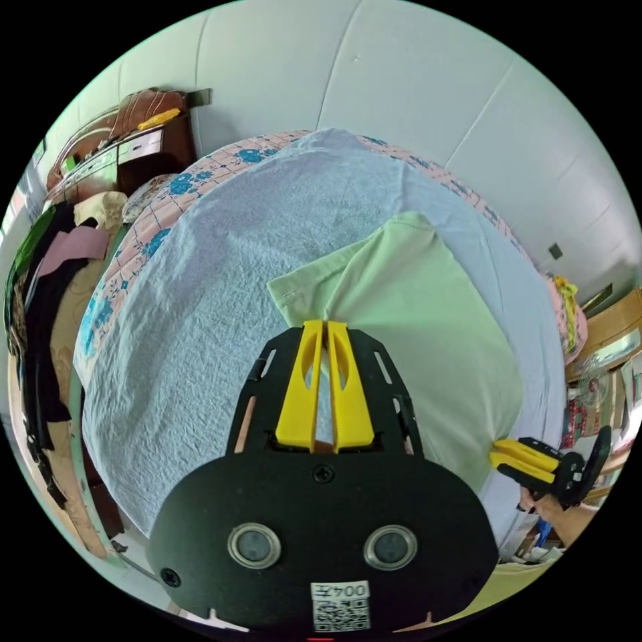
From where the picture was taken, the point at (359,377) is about 8 cm away.
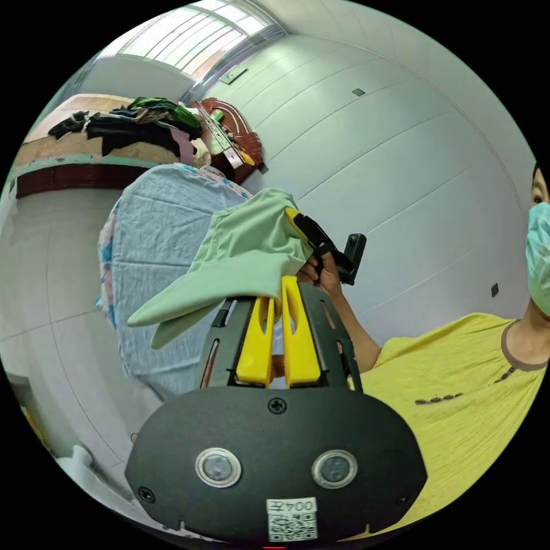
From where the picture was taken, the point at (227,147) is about 141 cm away.
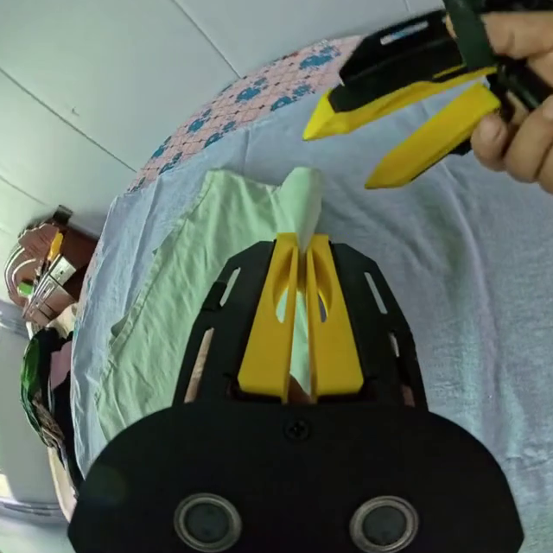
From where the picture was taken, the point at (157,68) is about 52 cm away.
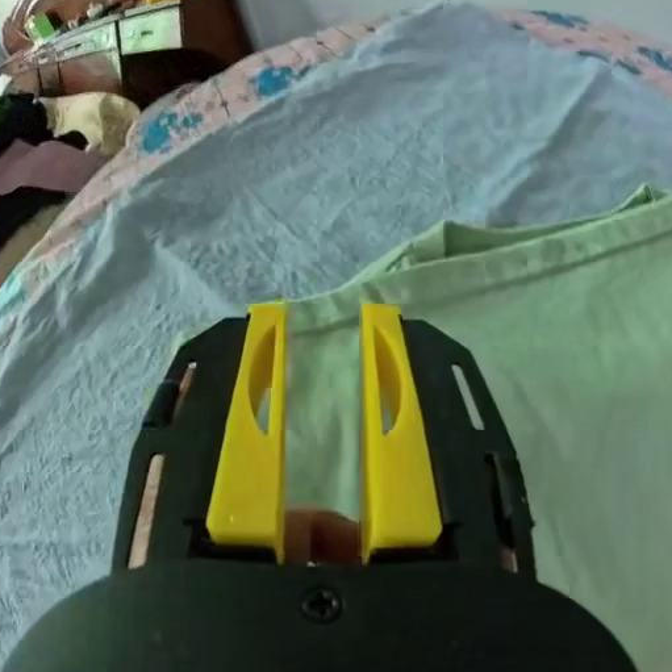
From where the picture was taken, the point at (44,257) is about 34 cm away.
